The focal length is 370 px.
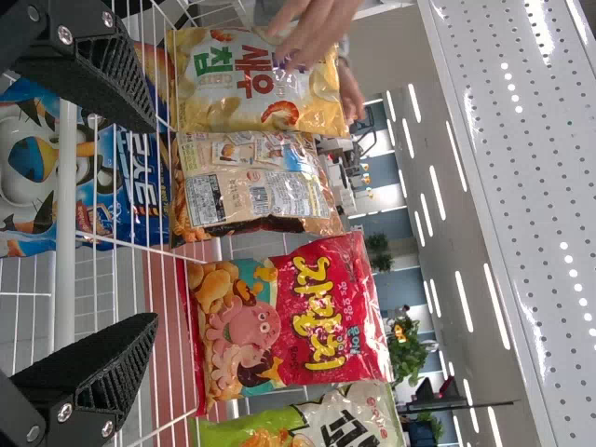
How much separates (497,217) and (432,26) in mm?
284

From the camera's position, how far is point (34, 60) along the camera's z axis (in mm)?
109

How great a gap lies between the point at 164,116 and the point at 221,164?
13.0cm

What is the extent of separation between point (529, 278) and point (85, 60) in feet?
1.434

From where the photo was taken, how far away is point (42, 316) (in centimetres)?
55.8

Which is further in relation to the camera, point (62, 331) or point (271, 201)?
point (271, 201)

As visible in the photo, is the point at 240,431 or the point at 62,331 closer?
the point at 62,331

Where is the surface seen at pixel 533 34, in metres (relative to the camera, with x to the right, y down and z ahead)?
(0.294, -0.238, 0.463)

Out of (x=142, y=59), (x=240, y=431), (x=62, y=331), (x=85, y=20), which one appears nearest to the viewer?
(x=85, y=20)

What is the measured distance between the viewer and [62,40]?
103 mm

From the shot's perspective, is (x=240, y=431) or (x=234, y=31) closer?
(x=240, y=431)

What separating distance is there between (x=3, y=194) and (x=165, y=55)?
10.26 inches

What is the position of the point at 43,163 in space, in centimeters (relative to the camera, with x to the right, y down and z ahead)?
(-30.6, -6.9, 43.0)

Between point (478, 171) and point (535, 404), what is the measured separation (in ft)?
0.843

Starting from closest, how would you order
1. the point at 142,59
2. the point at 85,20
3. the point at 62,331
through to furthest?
1. the point at 85,20
2. the point at 62,331
3. the point at 142,59

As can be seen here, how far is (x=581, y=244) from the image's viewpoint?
1.288 ft

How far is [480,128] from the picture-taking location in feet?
1.473

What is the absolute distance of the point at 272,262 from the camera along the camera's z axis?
0.417 metres

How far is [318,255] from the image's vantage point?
425 mm

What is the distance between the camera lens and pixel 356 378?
1.307 feet

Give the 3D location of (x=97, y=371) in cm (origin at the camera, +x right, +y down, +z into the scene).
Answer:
(-6.1, 4.5, 10.8)

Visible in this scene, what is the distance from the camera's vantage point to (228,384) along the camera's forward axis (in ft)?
1.265

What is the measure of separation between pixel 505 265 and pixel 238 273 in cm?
29.6
